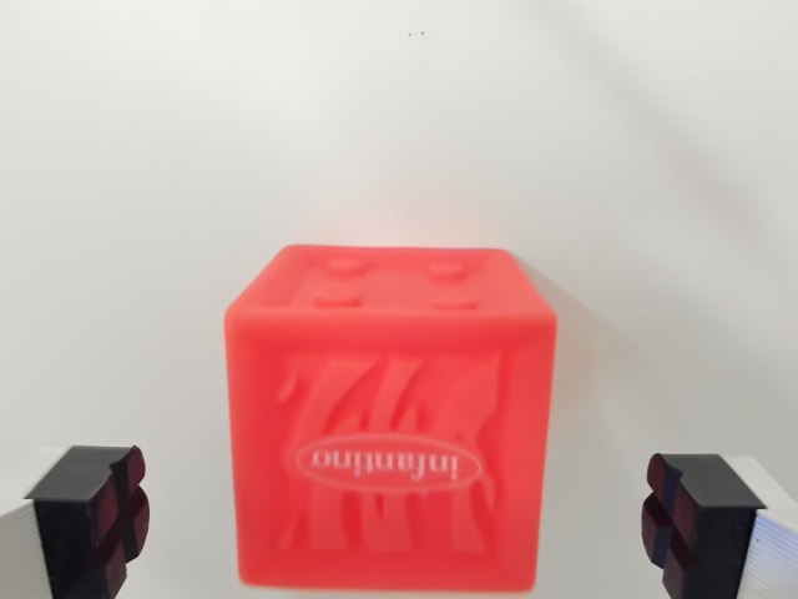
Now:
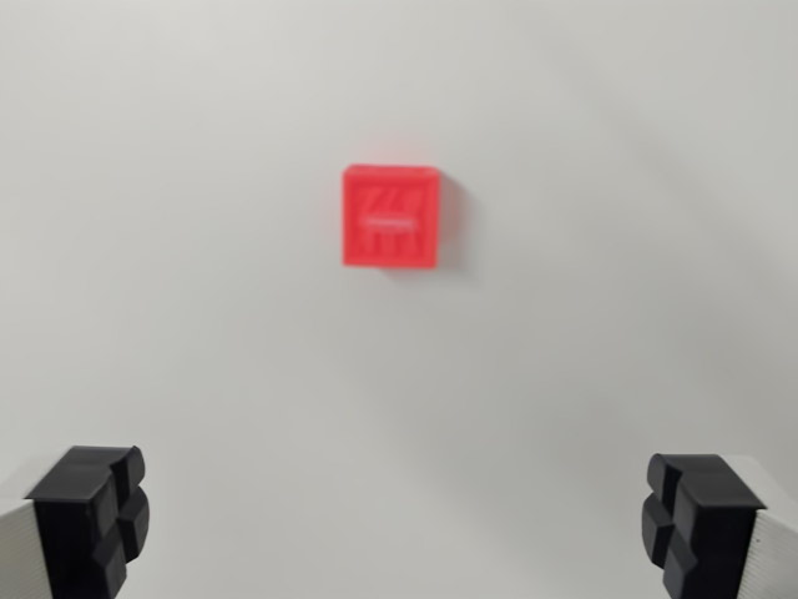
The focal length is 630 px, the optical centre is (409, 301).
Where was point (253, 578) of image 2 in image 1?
out of view
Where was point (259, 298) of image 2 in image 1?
hidden
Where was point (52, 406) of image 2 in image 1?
out of view
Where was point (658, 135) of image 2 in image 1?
out of view
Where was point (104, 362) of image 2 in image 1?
out of view
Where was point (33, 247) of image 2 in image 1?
out of view
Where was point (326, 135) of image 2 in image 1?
[212, 168]
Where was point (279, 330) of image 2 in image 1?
out of view
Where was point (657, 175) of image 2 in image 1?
out of view
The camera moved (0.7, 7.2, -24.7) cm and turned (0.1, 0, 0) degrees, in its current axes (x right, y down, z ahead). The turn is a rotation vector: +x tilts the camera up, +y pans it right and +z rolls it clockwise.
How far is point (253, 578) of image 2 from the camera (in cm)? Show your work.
In image 1: out of view, so can't triangulate
Estimated depth ~ 47.3 cm
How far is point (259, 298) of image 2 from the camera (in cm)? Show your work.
In image 1: hidden, so can't triangulate
Estimated depth ~ 41.5 cm
